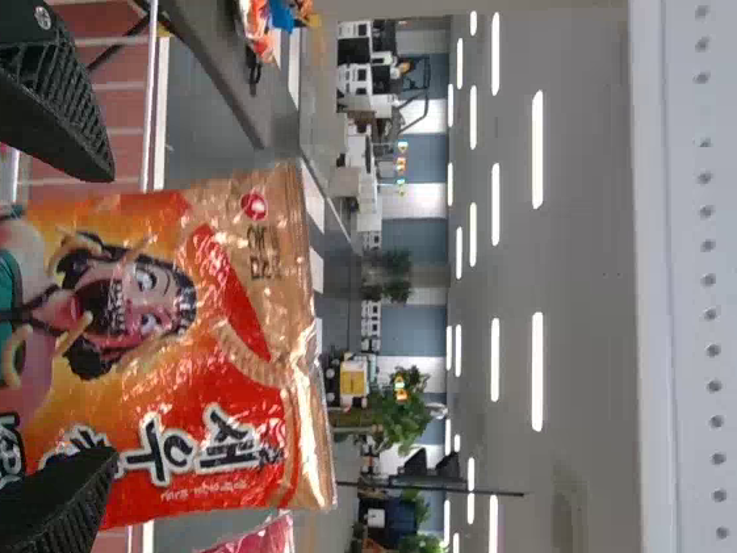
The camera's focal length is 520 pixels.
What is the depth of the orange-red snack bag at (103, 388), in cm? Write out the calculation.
Real size: about 13.9 cm
Edge pixels: (87, 202), (116, 525)
Apparent size = sqrt((116 - 87)^2 + (525 - 202)^2) = 324 px
Distance from the camera = focal length * real size / apparent size = 520 * 13.9 / 324 = 22.3 cm
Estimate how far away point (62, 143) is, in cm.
13.7
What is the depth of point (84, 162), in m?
0.148
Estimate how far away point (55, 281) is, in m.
0.212
